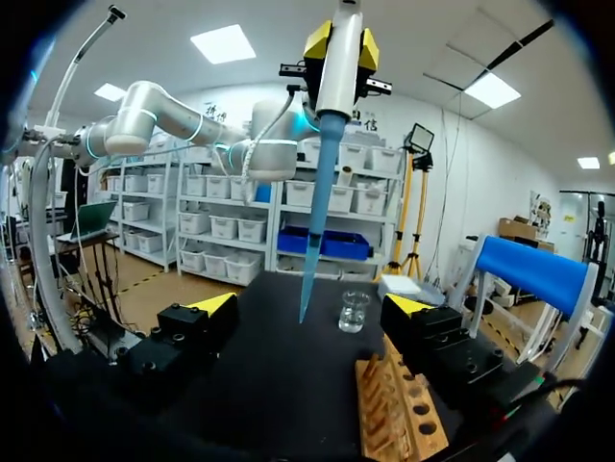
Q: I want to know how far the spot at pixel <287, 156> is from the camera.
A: Approximately 15.3 in.
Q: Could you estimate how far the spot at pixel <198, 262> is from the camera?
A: Roughly 77.8 in.
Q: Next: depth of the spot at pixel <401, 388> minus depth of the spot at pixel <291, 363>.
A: That's about -5.4 in.
